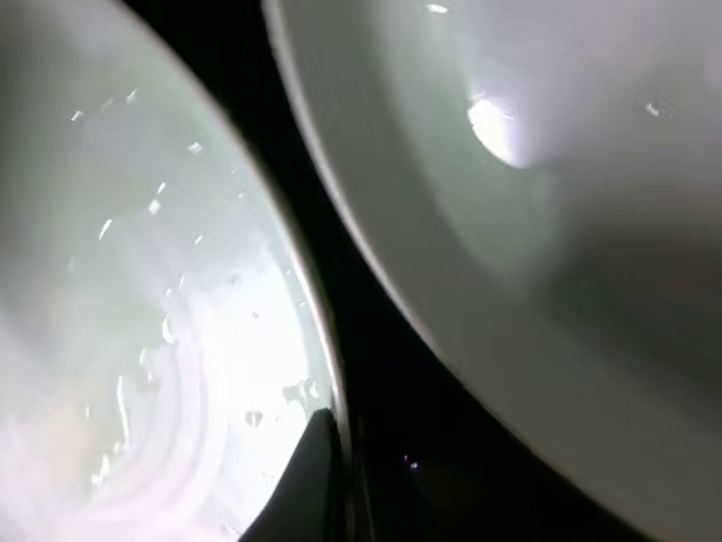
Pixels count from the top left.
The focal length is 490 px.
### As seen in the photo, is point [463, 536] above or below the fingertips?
below

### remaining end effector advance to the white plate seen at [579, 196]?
approx. 0.005 metres

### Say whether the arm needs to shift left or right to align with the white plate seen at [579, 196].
right

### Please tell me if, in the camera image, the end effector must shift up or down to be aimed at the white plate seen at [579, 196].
up

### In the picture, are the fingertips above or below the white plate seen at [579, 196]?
below

